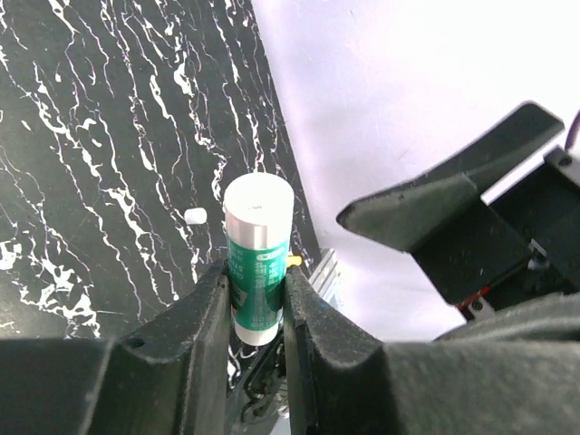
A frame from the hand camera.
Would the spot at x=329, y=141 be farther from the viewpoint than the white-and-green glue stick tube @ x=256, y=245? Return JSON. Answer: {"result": true}
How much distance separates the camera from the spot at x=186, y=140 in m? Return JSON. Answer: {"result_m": 0.502}
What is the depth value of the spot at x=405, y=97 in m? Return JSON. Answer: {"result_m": 0.666}
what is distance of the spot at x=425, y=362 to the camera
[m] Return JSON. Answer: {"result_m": 0.033}
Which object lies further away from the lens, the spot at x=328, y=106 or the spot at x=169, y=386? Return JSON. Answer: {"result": "spot at x=328, y=106"}
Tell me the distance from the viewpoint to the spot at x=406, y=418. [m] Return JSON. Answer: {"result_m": 0.030}
